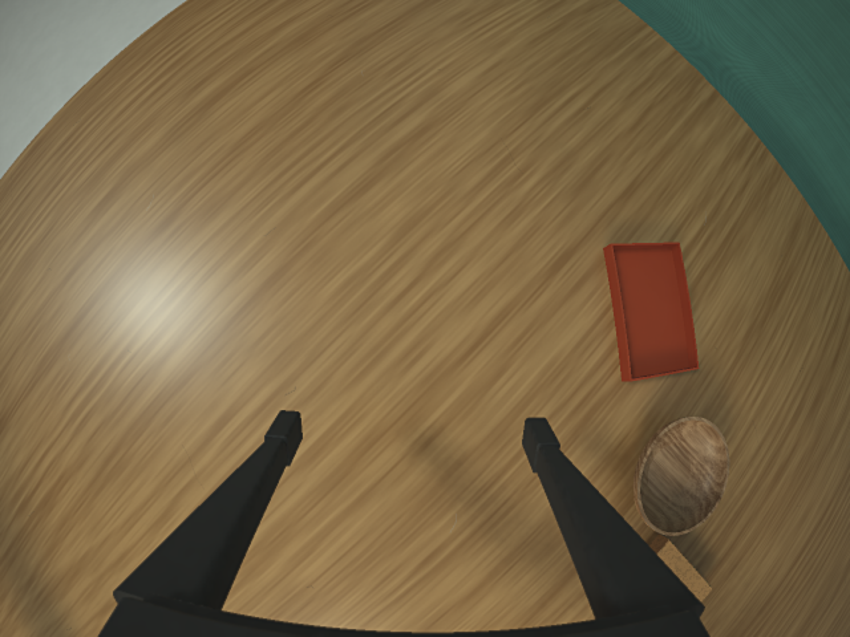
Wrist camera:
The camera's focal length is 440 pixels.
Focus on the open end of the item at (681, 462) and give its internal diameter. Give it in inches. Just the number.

3.3

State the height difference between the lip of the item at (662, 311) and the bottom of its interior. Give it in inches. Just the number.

0.4

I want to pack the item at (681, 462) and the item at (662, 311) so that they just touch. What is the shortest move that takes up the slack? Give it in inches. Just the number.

1.3

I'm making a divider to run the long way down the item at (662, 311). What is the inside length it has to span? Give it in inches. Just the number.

3.7

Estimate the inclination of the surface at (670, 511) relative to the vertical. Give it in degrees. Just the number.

59

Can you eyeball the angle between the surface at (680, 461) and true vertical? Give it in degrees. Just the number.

90

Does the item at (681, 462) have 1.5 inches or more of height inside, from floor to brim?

No

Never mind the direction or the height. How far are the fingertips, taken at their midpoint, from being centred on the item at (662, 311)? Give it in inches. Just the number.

7.7

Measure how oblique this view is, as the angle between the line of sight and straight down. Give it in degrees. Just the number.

9

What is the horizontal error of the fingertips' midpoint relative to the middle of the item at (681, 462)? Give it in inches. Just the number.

8.1

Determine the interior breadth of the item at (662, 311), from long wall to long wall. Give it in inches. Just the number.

2.4

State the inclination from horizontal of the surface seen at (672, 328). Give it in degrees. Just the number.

0

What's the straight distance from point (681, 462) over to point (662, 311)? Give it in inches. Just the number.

4.7

